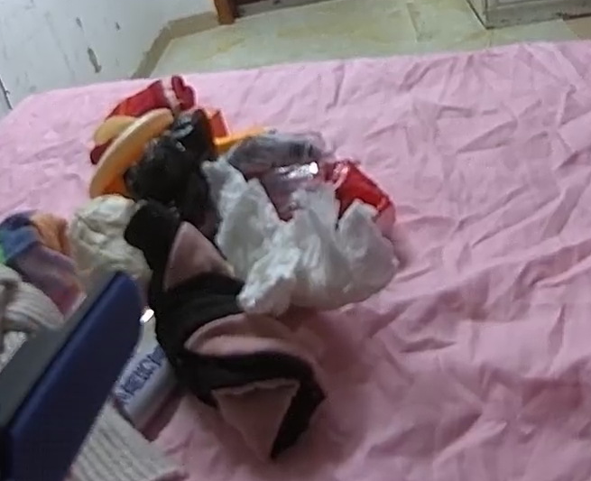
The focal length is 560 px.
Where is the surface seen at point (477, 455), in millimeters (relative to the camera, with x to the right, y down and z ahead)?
(59, 76, 174)

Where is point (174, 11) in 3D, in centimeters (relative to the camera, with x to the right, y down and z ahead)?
(-63.2, -111.5, 257.3)

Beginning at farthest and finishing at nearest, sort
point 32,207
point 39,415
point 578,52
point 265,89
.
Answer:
point 265,89 > point 32,207 > point 578,52 > point 39,415

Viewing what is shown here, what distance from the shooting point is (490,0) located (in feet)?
6.086

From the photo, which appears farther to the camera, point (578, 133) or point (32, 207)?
point (32, 207)

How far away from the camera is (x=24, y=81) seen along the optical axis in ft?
4.843

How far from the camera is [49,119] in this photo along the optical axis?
45.0cm

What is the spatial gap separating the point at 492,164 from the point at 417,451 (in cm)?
15.9

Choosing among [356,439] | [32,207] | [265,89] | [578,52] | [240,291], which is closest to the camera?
[356,439]

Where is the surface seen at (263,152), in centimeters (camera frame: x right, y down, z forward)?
(-1.5, -4.0, 25.3)

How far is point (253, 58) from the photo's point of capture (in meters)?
2.216

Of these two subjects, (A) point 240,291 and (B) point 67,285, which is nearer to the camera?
(A) point 240,291

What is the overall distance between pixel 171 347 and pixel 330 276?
67 millimetres

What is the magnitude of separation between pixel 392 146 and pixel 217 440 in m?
0.188

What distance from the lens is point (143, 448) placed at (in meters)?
0.189

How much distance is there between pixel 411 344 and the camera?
0.696ft

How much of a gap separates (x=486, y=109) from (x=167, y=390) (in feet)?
0.763

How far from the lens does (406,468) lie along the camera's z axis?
0.579 feet

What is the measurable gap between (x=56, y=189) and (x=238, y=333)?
238 millimetres

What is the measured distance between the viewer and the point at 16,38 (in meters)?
1.434

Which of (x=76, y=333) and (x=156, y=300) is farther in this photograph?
(x=156, y=300)

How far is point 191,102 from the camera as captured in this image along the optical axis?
1.234 feet

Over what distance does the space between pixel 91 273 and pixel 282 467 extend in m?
0.127
